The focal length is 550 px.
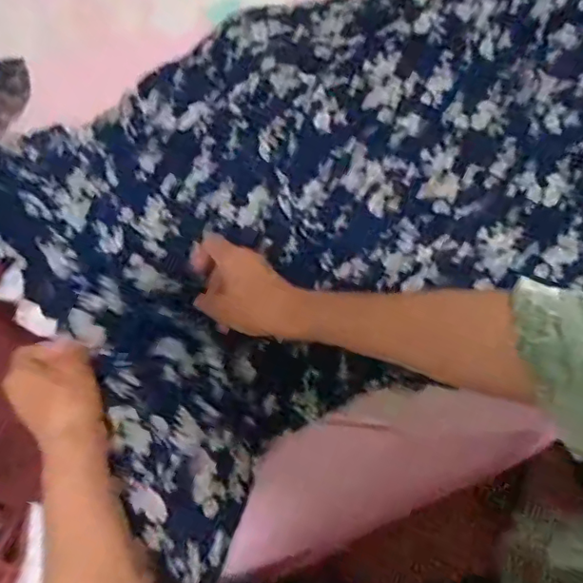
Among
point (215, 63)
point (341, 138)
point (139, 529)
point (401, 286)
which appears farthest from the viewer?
point (215, 63)

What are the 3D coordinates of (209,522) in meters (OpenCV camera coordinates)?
(-0.076, 0.214, 0.496)

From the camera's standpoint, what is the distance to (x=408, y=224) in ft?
1.941

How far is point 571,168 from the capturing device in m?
0.615

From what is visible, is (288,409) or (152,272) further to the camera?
(152,272)

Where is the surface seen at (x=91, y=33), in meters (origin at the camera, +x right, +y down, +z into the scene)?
(-0.283, -0.362, 0.784)

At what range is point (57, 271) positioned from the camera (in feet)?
1.809

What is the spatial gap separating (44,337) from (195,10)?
524 mm

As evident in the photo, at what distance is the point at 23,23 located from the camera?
31.19 inches

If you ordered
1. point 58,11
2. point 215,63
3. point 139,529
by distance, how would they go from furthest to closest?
point 58,11
point 215,63
point 139,529

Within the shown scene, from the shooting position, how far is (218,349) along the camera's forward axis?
51.3cm

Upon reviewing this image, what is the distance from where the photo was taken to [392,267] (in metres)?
0.565

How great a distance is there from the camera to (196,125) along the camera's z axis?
66.9 cm

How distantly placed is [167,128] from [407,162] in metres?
0.290

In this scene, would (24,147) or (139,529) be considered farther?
(24,147)

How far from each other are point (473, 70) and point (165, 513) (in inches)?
24.07

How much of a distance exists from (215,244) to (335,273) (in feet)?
0.435

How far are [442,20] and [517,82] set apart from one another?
0.121 metres

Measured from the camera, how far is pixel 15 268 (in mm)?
576

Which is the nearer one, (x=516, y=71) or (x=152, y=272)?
(x=152, y=272)

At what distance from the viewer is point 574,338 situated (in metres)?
0.332

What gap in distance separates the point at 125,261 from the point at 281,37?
37.2cm

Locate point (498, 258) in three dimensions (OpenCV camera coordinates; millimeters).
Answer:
(217, -34, 576)
